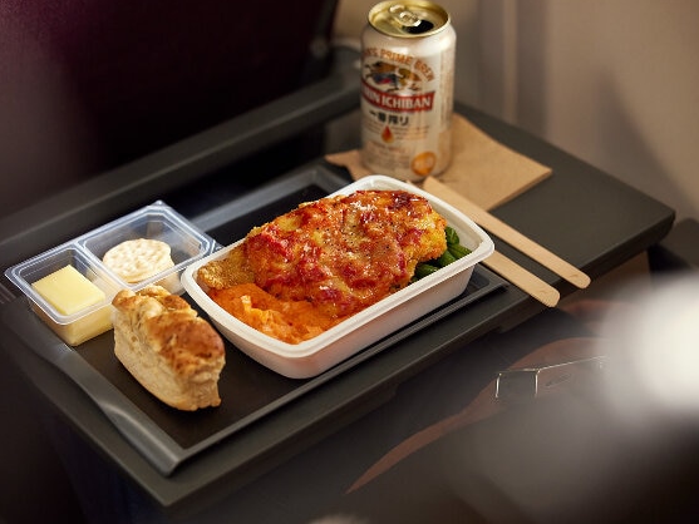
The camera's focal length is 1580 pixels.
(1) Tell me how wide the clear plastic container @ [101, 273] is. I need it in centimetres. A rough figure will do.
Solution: 6 centimetres
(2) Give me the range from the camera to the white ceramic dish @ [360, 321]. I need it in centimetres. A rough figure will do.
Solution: 95 centimetres
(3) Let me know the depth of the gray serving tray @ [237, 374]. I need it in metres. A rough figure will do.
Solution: 0.97 metres
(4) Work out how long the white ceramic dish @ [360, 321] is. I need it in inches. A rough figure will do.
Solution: 7 inches
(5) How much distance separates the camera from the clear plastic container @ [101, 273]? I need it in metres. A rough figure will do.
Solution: 1.02 metres
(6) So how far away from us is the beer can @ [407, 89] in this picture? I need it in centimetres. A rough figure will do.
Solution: 108 centimetres
